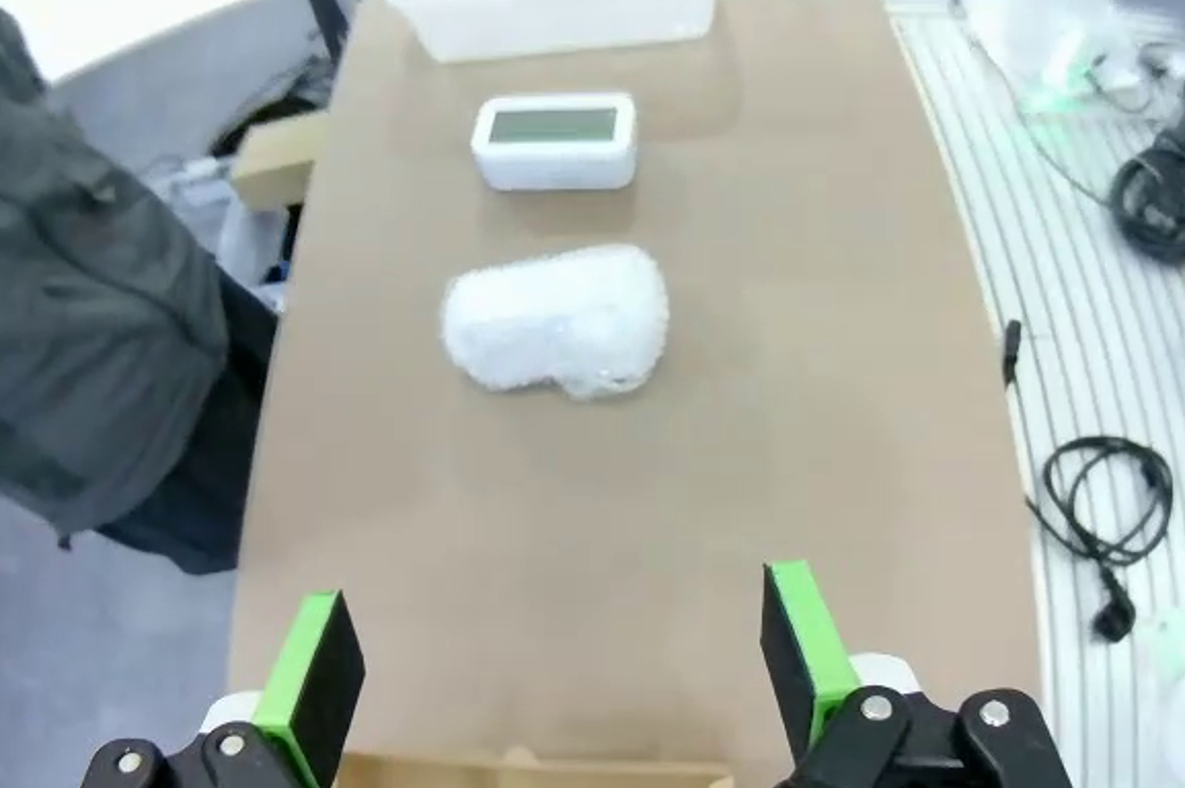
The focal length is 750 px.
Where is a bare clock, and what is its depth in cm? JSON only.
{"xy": [555, 138], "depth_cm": 60.0}
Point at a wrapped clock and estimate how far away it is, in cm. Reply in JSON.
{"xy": [559, 319], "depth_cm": 49.3}
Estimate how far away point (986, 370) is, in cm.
50.5
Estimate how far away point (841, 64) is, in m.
0.642
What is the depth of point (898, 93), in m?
0.619
